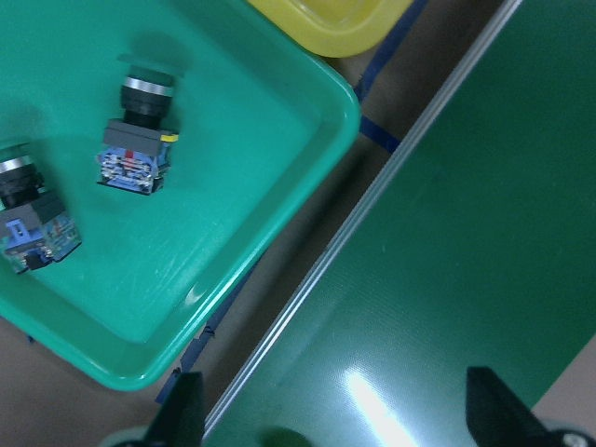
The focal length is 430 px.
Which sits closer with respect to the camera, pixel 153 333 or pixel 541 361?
pixel 541 361

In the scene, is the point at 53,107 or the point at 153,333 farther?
the point at 153,333

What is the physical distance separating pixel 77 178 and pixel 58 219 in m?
0.03

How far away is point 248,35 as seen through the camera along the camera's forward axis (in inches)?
10.29

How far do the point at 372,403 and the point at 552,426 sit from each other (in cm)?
19.0

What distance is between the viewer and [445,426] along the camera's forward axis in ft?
0.84

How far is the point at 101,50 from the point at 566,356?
338 millimetres

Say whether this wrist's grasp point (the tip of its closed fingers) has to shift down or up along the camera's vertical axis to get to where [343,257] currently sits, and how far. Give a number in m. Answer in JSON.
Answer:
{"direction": "up", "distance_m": 0.040}

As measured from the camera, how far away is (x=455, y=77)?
0.23 m

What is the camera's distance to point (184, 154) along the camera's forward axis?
0.942ft

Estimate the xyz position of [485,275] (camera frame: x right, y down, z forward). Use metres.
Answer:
(0.101, 0.030, 0.239)

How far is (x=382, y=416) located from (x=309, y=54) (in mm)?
219

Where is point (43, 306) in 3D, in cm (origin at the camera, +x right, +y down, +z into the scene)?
(-17.6, 5.8, 29.1)

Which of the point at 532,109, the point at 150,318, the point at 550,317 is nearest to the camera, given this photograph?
the point at 532,109

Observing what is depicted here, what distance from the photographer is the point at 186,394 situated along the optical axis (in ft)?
0.42

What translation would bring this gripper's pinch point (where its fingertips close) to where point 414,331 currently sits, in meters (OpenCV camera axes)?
(0.052, 0.003, 0.085)

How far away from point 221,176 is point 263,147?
0.113 feet

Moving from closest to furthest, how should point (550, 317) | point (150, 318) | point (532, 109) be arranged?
1. point (532, 109)
2. point (550, 317)
3. point (150, 318)

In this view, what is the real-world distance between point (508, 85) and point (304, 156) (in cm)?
12.5

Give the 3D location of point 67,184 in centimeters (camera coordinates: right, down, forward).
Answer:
(-15.9, -2.4, 28.9)

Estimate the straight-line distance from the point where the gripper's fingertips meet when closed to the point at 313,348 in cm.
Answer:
8.6

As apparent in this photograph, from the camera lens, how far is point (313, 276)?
246 millimetres

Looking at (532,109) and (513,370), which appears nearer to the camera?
(532,109)

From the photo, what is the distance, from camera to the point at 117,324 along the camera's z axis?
30.7cm

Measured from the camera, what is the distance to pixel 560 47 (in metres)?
0.22

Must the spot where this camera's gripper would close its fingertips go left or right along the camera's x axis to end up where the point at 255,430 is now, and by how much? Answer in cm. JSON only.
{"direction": "left", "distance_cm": 3.9}

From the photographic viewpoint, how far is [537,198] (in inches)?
9.10
